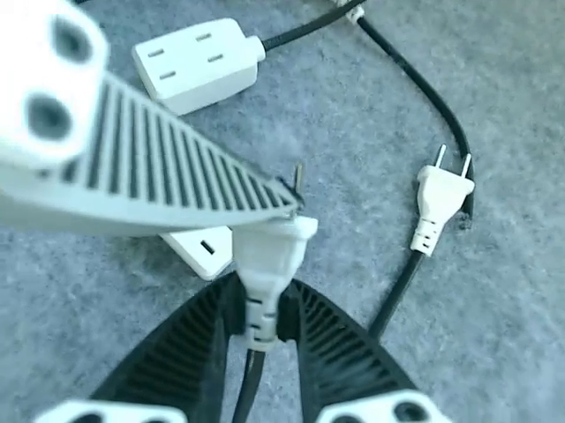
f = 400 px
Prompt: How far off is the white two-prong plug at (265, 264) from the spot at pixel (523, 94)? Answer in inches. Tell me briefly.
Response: Best guess: 7.2 in.

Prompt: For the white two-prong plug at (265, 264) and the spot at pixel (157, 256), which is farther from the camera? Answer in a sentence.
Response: The spot at pixel (157, 256) is farther.

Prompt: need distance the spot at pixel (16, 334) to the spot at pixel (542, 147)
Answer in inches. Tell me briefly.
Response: 10.0 in

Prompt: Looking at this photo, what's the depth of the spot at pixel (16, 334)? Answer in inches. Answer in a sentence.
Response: That's 6.1 in.

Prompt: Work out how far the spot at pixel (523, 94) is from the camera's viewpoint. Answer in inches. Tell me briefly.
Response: Depth: 8.4 in.

